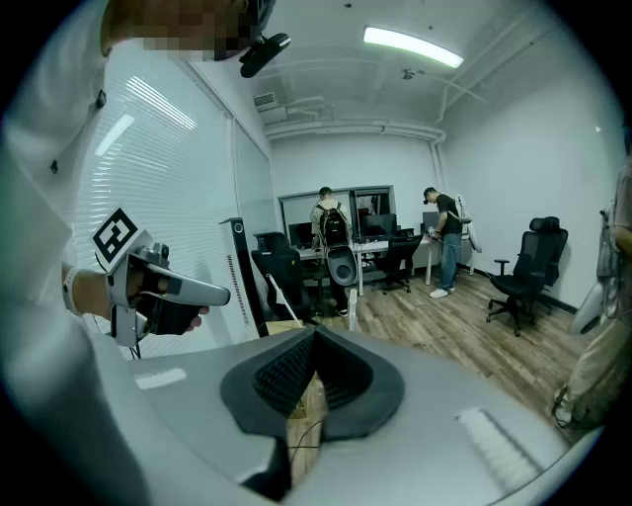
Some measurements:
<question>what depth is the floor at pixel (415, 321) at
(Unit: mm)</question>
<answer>1436 mm</answer>
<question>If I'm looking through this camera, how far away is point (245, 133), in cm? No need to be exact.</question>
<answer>143 cm</answer>
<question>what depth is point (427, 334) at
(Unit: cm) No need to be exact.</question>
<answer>119 cm</answer>
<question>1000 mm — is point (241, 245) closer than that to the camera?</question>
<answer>yes</answer>
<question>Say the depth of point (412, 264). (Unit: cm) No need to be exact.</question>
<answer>211 cm</answer>
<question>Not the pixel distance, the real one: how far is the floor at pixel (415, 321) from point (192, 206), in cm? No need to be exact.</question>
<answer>230 cm</answer>
